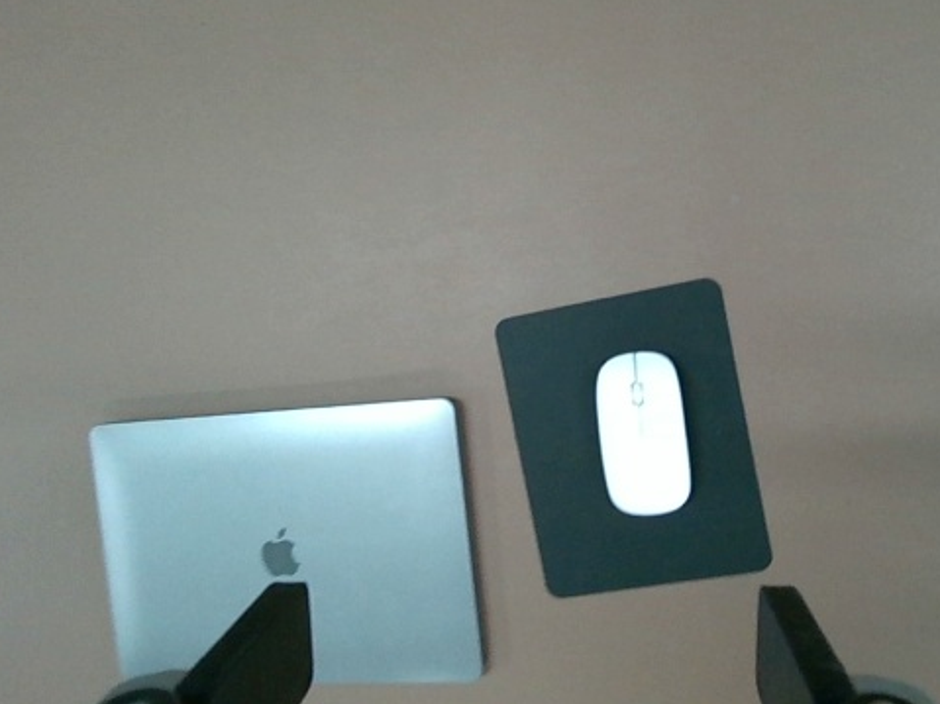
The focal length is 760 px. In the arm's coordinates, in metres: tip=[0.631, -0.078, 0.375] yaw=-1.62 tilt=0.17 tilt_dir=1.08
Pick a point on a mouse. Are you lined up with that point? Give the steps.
Mouse: pixel (642, 432)
Where the gripper would land: (648, 420)
Gap right in the image ≈ -0.005 m
Gap up in the image ≈ -0.008 m
Image right, in the arm's axes = (cos(yaw), sin(yaw)) = (cos(-1.62), sin(-1.62)) = (-0.049, -0.999)
Image up, in the arm's axes = (-sin(yaw), cos(yaw)) = (0.999, -0.049)
Move = gap right · image right + gap up · image up = -0.005 · (-0.049, -0.999) + (-0.008) · (0.999, -0.049) = (-0.008, 0.005) m
Goal = tip + move = (0.631, -0.078) + (-0.008, 0.005) = (0.623, -0.073) m
Length of the move = √((-0.008)² + 0.005²) = 0.009 m
Lined up (within 0.02 m)? 0.009 < 0.02, so yes
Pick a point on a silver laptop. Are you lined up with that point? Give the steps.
Silver laptop: pixel (342, 501)
Where the gripper would land: (648, 420)
Gap right in the image ≈ -0.231 m
Gap up in the image ≈ -0.063 m
Image right, in the arm's axes = (cos(yaw), sin(yaw)) = (cos(-1.62), sin(-1.62)) = (-0.049, -0.999)
Image up, in the arm's axes = (-sin(yaw), cos(yaw)) = (0.999, -0.049)
Move = gap right · image right + gap up · image up = -0.231 · (-0.049, -0.999) + (-0.063) · (0.999, -0.049) = (-0.052, 0.234) m
Goal = tip + move = (0.631, -0.078) + (-0.052, 0.234) = (0.579, 0.156) m
Length of the move = √((-0.052)² + 0.234²) = 0.240 m
Lined up (within 0.02 m)? 0.240 ≥ 0.02, so no
